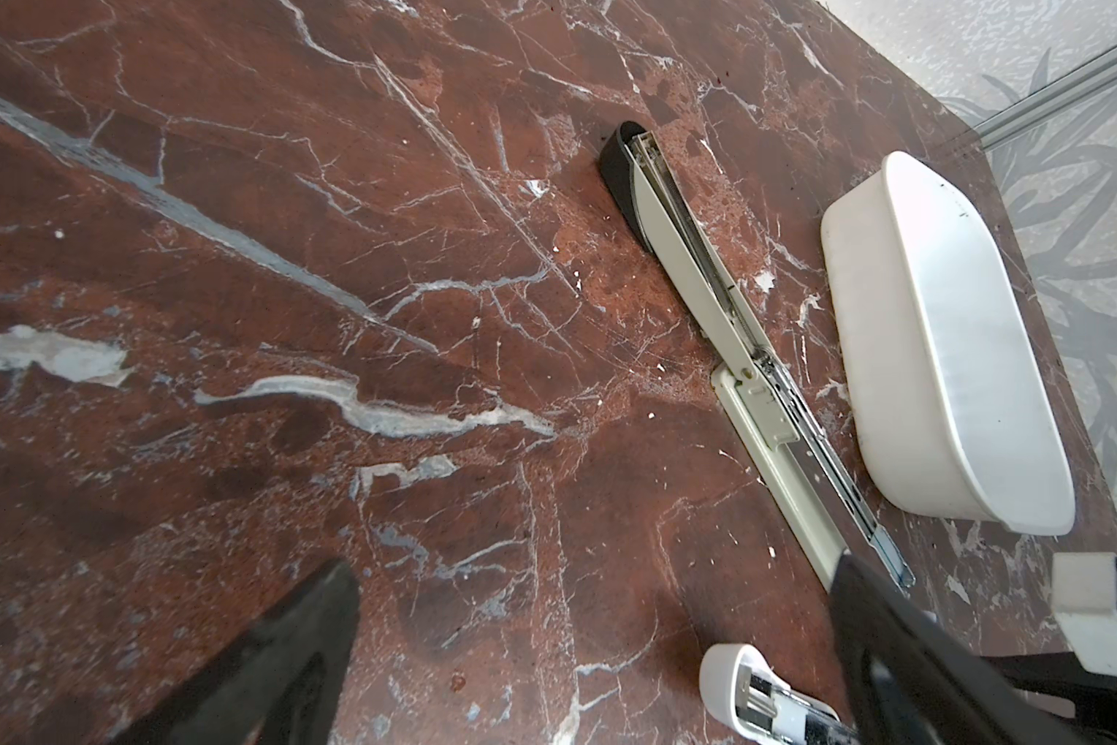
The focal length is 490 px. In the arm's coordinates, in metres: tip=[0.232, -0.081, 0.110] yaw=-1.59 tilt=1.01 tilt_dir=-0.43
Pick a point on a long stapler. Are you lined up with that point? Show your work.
Long stapler: pixel (689, 263)
Where the gripper would land if lowered vertically: (429, 568)
Offset right in the picture: about 0.114 m
Offset up in the picture: about 0.134 m
Picture right, in the arm's axes = (cos(yaw), sin(yaw)) = (cos(-1.59), sin(-1.59)) = (-0.019, -1.000)
Picture up, in the arm's axes = (-sin(yaw), cos(yaw)) = (1.000, -0.019)
Move = offset right * picture right + offset up * picture up = 0.114 * (-0.019, -1.000) + 0.134 * (1.000, -0.019) = (0.132, -0.117) m
Goal = tip + move = (0.232, -0.081) + (0.132, -0.117) = (0.364, -0.198) m
Distance to move = sqrt(0.132^2 + (-0.117)^2) = 0.176 m
Lined up (within 0.02 m)? 0.176 >= 0.02, so no
